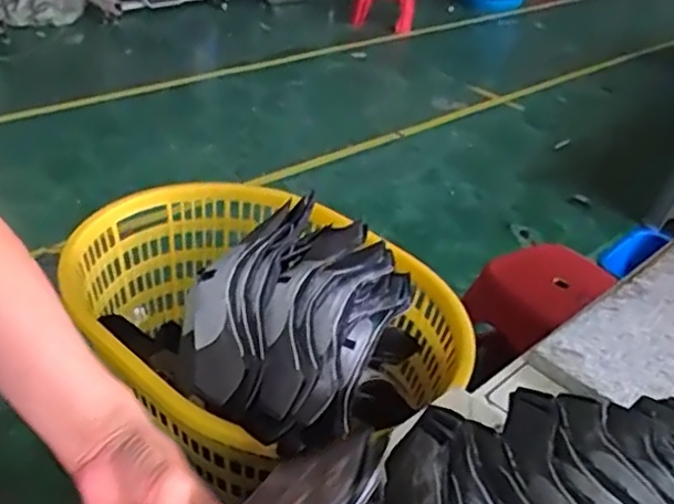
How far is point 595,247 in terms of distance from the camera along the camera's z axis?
2.721m

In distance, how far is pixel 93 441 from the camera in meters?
0.394

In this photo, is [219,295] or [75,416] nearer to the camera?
[75,416]

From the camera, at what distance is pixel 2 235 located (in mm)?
426

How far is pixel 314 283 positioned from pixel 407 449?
0.840 ft

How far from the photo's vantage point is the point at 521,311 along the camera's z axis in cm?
148.2

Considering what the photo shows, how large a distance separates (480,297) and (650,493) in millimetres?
1107

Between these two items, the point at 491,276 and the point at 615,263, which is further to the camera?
the point at 615,263

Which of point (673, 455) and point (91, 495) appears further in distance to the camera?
point (673, 455)

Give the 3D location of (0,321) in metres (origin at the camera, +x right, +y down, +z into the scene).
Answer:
(-0.205, 0.042, 0.404)

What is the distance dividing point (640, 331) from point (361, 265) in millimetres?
392

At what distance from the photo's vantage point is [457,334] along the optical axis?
962 mm

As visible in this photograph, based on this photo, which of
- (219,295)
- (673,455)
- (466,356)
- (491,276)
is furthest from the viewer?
(491,276)

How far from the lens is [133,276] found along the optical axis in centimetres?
119.5

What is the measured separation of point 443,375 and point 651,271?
356 millimetres

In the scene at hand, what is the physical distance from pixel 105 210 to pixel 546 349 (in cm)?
70.6

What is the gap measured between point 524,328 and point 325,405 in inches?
34.46

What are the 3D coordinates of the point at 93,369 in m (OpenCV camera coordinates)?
(-0.151, 0.073, 0.413)

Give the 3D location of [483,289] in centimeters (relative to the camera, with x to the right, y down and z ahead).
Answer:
(32.9, 8.7, 157.6)

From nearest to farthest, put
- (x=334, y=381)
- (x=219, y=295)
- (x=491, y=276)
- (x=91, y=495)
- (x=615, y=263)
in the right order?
(x=91, y=495) → (x=334, y=381) → (x=219, y=295) → (x=491, y=276) → (x=615, y=263)

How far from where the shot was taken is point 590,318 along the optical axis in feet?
3.126

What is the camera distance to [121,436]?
393 mm

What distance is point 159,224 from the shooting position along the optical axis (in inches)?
46.32
